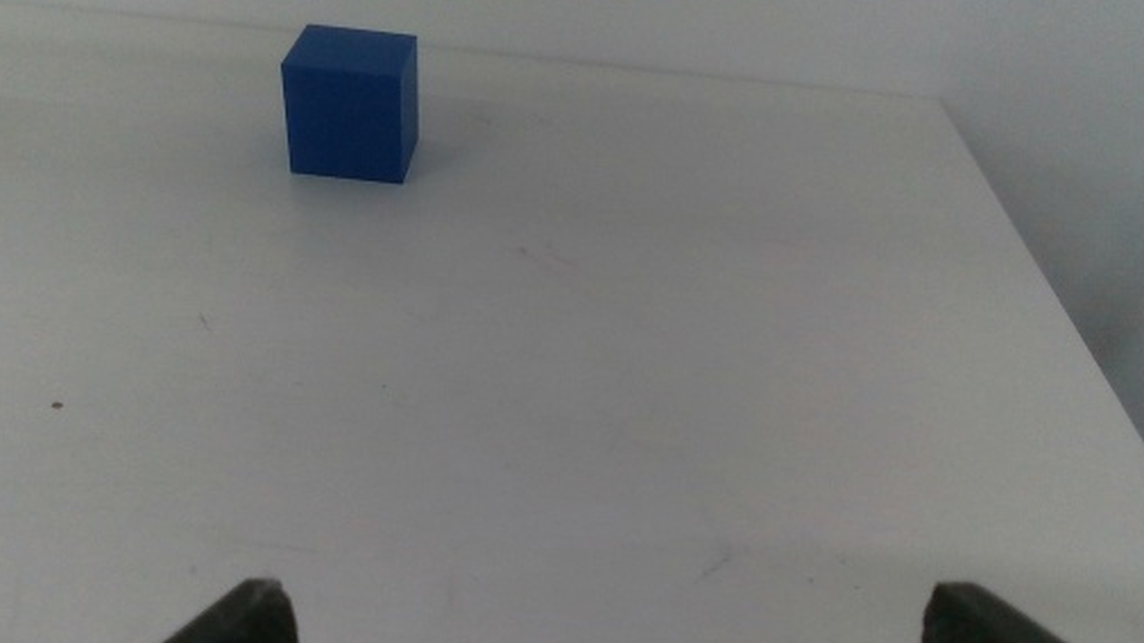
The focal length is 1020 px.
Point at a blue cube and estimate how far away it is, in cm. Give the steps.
Pixel: (349, 69)
Opposite edges: (341, 175), (356, 31)
Apparent size = √((356 − 341)² + (175 − 31)²) = 145 px
Real size ≈ 6.4 cm
Depth = focal length × real size ÷ apparent size = 1020 × 6.4 ÷ 145 = 45.0 cm
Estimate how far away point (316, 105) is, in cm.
45.0
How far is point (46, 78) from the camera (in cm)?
53.0
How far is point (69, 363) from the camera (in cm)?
35.3
